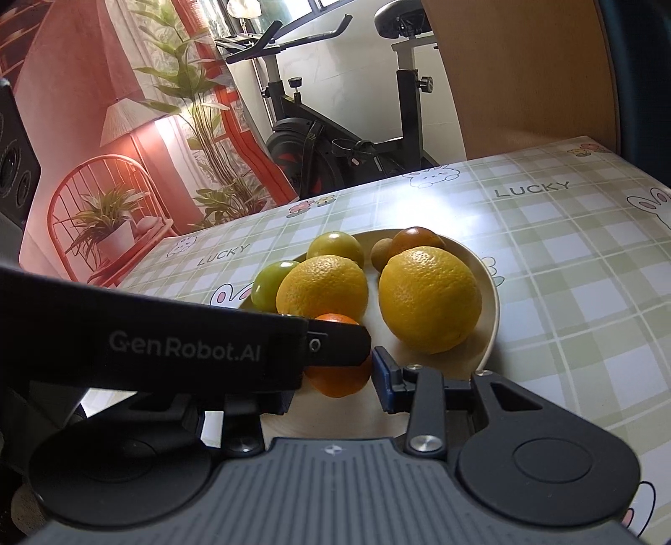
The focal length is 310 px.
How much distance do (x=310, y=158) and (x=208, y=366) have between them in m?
1.219

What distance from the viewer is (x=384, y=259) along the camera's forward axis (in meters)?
0.235

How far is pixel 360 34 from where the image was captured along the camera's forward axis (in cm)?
98.3

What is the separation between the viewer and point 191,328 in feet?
0.214

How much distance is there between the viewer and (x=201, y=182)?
1.072 m

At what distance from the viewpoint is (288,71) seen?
1.268 m

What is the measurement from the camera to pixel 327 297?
0.597ft

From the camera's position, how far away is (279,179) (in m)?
1.263

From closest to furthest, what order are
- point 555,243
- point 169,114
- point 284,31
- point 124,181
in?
point 555,243, point 124,181, point 169,114, point 284,31

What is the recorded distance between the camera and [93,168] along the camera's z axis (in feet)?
2.341

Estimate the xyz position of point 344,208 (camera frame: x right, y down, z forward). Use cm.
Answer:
(1.4, -9.0, 40.5)

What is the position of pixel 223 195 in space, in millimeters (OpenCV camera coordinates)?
(-423, -316, 1128)

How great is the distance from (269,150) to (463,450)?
143.0cm

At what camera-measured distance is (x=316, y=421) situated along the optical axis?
16.5 cm

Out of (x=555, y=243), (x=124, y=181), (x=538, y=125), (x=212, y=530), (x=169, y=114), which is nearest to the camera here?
(x=212, y=530)

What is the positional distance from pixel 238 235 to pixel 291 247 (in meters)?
0.145

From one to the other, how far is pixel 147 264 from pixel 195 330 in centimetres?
60.8

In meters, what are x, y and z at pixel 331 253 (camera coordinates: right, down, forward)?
(-0.001, -0.018, 0.235)

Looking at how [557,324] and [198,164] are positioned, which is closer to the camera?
[557,324]

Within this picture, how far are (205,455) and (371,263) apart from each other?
0.226 metres

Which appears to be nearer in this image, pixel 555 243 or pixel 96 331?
pixel 96 331

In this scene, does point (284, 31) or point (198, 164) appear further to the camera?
point (284, 31)

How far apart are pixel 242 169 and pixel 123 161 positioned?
49.9cm
